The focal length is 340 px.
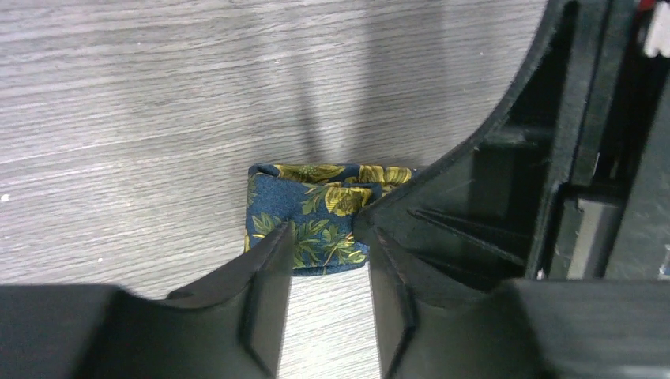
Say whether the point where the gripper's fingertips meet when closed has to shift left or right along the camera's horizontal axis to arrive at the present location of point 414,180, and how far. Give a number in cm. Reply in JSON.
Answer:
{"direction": "right", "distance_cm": 3.3}

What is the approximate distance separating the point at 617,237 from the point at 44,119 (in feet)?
0.667

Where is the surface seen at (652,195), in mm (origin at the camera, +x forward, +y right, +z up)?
(75, 71, -1)

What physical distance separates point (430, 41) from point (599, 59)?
110 millimetres

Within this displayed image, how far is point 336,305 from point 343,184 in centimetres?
8.6

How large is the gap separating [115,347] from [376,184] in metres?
0.143

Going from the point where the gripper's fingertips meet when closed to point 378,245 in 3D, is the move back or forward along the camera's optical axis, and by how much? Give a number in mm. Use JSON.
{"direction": "back", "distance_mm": 32}

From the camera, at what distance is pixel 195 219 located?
0.560 ft

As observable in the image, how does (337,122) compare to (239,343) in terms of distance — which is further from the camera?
(337,122)

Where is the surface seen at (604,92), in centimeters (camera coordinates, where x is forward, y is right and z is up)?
(8.0, 6.4, 2.3)

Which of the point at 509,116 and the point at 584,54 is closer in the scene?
the point at 584,54

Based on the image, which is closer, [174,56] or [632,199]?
[632,199]

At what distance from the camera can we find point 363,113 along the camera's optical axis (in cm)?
17.8

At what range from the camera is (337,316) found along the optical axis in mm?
213

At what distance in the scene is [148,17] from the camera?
0.462 ft

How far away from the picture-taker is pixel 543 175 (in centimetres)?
10.5

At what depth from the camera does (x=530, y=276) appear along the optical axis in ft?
0.342

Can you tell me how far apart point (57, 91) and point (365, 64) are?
0.136 metres

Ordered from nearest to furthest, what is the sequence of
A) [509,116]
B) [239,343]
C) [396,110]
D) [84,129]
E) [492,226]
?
[239,343]
[509,116]
[492,226]
[84,129]
[396,110]

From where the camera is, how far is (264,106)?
164mm

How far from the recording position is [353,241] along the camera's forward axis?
161 millimetres

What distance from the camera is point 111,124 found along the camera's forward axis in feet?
0.487

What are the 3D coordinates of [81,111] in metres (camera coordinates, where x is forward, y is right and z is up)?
(0.144, -0.108, 0.034)

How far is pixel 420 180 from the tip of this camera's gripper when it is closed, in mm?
46

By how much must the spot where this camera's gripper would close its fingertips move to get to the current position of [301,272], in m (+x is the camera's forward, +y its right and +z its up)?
(0.007, -0.013, -0.019)

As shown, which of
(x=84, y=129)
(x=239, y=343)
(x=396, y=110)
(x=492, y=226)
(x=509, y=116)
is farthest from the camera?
(x=396, y=110)

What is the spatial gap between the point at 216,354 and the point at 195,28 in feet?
0.454
